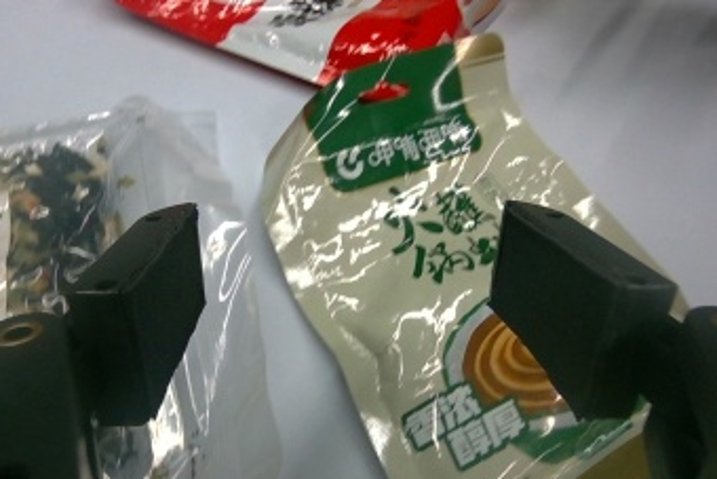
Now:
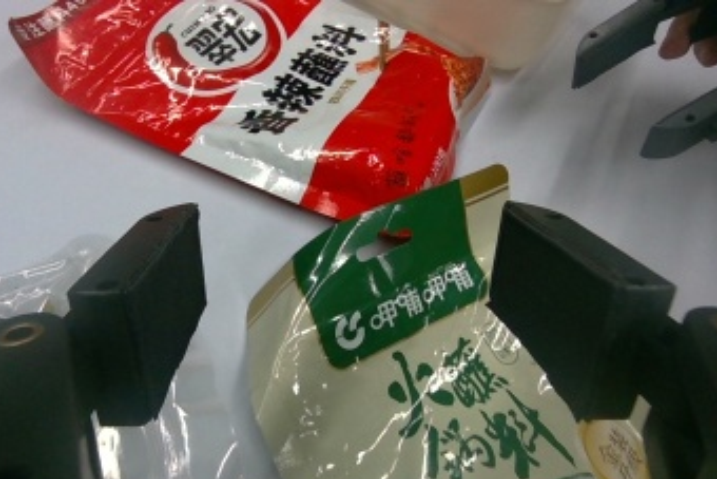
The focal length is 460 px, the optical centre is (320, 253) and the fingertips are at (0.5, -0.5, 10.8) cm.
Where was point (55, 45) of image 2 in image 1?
out of view
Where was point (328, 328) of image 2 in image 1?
[331, 158]
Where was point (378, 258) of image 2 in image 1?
[378, 106]
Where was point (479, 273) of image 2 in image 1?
[473, 129]
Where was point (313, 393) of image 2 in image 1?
[315, 208]
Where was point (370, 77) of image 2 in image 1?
out of view
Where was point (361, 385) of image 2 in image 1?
[359, 207]
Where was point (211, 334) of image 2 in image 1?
[233, 168]
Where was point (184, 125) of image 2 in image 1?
[220, 24]
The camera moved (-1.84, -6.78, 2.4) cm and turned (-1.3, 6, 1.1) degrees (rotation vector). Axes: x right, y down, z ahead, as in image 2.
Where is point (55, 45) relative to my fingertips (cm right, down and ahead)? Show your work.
Same point in image 1: out of view, so can't triangulate
Depth ~ 21.4 cm
Right of the camera ~ -12.5 cm
Down from the camera ~ -9.8 cm
From the fingertips = (right, down, depth) - fingertips = (-12.5, -9.8, 21.4) - (0.5, -0.5, 10.8) = (-13.0, -9.3, 10.6) cm
If I closed now, would that point be between the fingertips? no
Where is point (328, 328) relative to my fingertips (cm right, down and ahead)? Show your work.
Same point in image 1: (331, 158)
Lens distortion: small
With the camera's turn undone = (331, 158) rotated by (1.3, -6, -1.1) degrees = (281, 147)
Shift in y = 147 - 328 = -181 px
Pixels from centre = 147 - 253 = -106 px
Depth = (focal length * move down - pixels from centre * move ahead) / shift = (460 * (-6.78) - (-106) * 2.4) / (-181) = (-3118.8 - (-254.4)) / (-181) = -2864.4 / (-181) = 15.8 cm
Right of the camera = (x - centre x) * depth / focal length = (328 - 320) * 15.8 / 460 = 0.3 cm
Down from the camera = (y - centre y) * depth / focal length = (328 - 253) * 15.8 / 460 = 2.6 cm
From the fingertips = (right, down, depth) - fingertips = (0.3, 2.6, 15.8) - (0.5, -0.5, 10.8) = (-0.2, 3.1, 5.0) cm
If I closed now, would that point be between the fingertips? no
